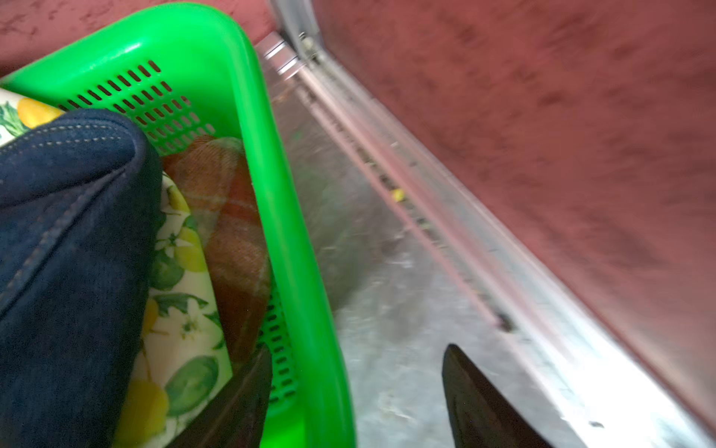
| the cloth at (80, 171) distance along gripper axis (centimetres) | 7 |
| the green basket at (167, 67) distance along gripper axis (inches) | 5 |
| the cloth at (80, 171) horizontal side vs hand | left |
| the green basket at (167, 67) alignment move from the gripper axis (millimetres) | 116 to the left, 96 up |
